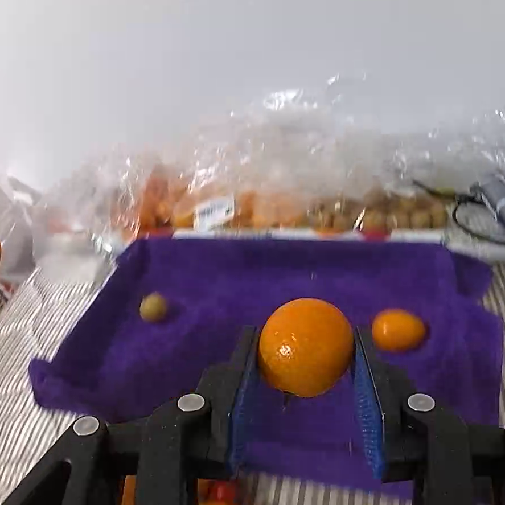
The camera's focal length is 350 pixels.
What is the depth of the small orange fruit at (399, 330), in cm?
26.0
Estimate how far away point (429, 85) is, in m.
0.393
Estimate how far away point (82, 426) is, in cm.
6.1
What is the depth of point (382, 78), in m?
0.399
